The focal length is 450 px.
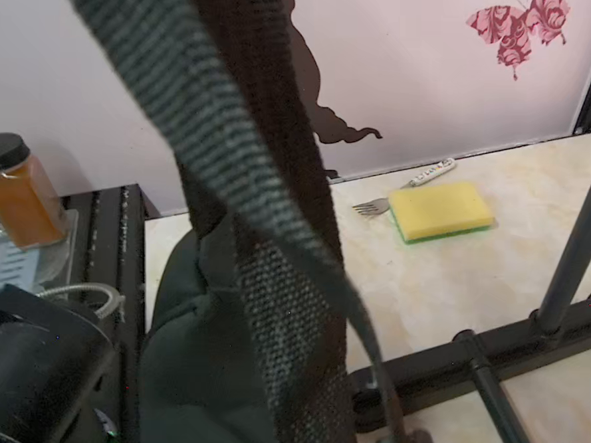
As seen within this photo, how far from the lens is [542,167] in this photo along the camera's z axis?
1.972 feet

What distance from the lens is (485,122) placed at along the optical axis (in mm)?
676

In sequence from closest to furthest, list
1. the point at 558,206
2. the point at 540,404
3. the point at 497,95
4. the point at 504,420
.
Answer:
the point at 504,420
the point at 540,404
the point at 558,206
the point at 497,95

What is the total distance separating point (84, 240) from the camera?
0.558 metres

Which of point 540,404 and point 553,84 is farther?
point 553,84

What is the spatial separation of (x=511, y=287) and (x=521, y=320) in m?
0.075

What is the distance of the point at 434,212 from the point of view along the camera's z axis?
52.5 cm

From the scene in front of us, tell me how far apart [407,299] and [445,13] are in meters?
0.354

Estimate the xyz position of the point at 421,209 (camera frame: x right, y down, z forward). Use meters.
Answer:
(0.156, -0.014, 0.531)

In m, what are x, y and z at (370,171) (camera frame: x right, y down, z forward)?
(0.120, -0.075, 0.692)

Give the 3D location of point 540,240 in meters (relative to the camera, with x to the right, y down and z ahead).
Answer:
(0.303, 0.022, 0.503)

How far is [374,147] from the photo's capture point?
66.5 cm

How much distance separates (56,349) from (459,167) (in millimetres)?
505

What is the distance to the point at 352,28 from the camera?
54.9 centimetres

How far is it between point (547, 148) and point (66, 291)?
2.114ft

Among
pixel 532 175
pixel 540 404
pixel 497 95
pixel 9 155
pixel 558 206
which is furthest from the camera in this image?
pixel 497 95

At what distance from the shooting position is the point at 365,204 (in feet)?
1.864

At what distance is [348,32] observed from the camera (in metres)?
0.552

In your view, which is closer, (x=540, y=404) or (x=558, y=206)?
(x=540, y=404)

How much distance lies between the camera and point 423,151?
687 mm

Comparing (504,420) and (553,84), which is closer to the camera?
(504,420)

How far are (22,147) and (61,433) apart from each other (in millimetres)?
296

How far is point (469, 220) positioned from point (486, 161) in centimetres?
15.5
